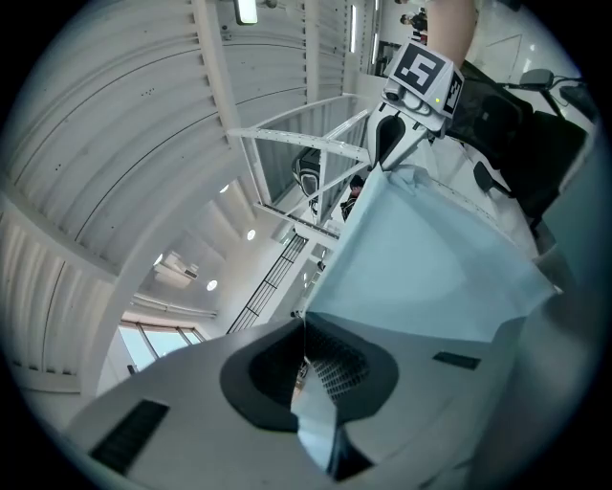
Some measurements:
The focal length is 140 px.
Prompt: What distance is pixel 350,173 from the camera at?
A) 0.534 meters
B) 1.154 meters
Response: A)

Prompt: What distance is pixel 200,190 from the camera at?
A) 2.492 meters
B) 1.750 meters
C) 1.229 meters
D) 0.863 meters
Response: C)

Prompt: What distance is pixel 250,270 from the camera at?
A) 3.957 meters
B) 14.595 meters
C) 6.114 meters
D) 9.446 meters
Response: C)

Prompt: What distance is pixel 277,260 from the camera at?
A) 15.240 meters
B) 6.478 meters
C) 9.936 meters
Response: B)

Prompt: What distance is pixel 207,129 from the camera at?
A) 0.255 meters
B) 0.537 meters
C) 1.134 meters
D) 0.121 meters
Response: C)

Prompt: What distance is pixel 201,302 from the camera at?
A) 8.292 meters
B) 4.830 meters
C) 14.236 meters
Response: B)

